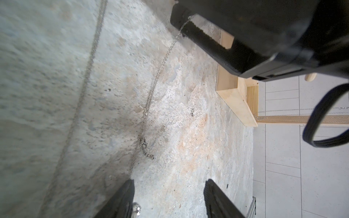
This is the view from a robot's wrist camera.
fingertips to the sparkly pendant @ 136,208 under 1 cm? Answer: no
